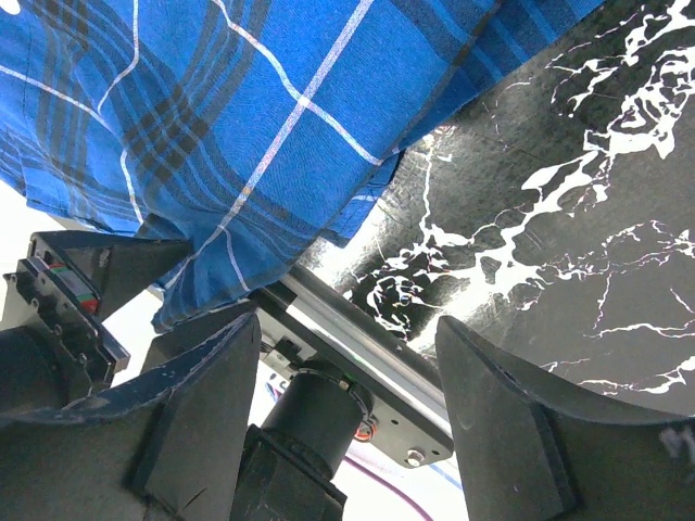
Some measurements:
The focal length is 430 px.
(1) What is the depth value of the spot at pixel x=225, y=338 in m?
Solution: Maybe 0.115 metres.
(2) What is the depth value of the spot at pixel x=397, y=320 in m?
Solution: Maybe 0.268 metres.
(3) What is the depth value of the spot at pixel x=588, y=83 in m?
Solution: Maybe 0.146 metres.
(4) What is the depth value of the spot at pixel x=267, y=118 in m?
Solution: Maybe 0.171 metres.
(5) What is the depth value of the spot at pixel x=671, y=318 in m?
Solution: Maybe 0.186 metres.
